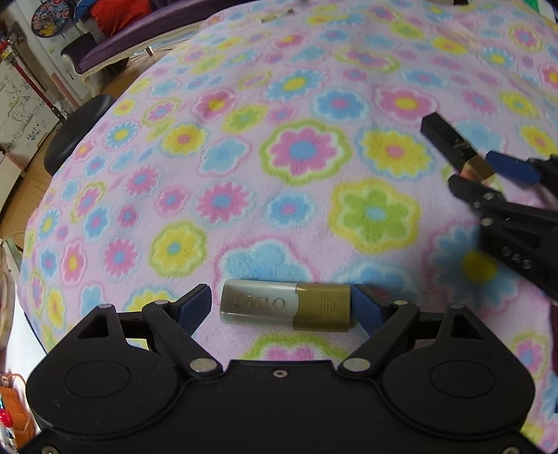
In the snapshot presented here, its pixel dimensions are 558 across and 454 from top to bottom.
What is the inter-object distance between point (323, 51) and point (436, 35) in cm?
20.9

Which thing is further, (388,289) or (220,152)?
(220,152)

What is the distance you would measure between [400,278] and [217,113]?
0.916 ft

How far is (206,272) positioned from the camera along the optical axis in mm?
191

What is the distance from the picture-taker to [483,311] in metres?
0.13

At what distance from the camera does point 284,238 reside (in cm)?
19.2

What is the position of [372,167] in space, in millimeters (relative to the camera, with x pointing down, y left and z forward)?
(-50, -74, 201)

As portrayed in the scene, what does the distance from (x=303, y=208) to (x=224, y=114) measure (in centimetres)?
17.7

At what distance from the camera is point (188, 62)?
428 millimetres

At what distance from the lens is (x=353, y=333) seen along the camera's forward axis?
0.503 ft

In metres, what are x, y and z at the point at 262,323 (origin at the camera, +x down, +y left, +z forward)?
(0.057, 0.012, 0.150)

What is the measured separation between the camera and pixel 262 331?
0.17m

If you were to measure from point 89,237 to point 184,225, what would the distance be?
13.7 centimetres

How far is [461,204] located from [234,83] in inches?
12.21

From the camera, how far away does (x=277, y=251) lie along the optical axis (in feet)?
0.62

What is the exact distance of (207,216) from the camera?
21.5 cm

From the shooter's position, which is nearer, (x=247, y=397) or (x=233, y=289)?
(x=247, y=397)

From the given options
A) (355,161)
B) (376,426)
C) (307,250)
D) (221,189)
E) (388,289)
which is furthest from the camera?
(221,189)

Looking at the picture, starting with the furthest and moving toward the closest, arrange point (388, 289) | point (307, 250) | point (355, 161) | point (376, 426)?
point (355, 161), point (307, 250), point (388, 289), point (376, 426)

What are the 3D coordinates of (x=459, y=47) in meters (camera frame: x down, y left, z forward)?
(-0.277, -0.273, 0.256)

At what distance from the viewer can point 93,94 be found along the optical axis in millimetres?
1482

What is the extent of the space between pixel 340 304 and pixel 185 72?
48.7 centimetres

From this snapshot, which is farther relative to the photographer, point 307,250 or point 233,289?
point 307,250
